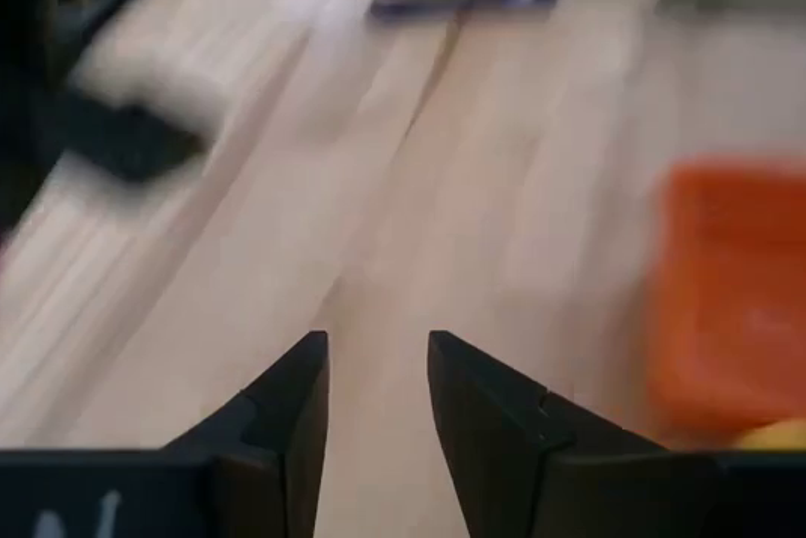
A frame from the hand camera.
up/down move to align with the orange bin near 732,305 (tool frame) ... 4.4 centimetres down
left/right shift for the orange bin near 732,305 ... 18.9 centimetres to the right
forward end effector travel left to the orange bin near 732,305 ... 12.8 centimetres
